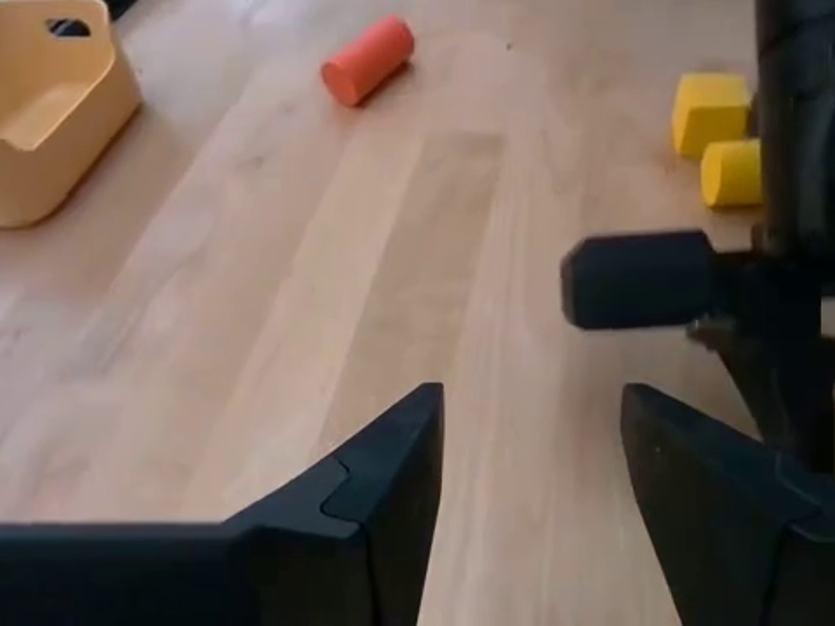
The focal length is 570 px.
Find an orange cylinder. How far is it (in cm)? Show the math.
Position in the image: (366, 61)
Opposite edges: (355, 41), (384, 78)
Size in the image = √((384 - 355)² + (78 - 41)²) = 47 px
True size ≈ 2.8 cm
Distance from the camera = focal length × true size / size in the image = 570 × 2.8 / 47 = 34.0 cm
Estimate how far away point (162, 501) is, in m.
0.216
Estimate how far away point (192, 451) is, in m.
0.228
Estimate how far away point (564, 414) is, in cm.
22.4
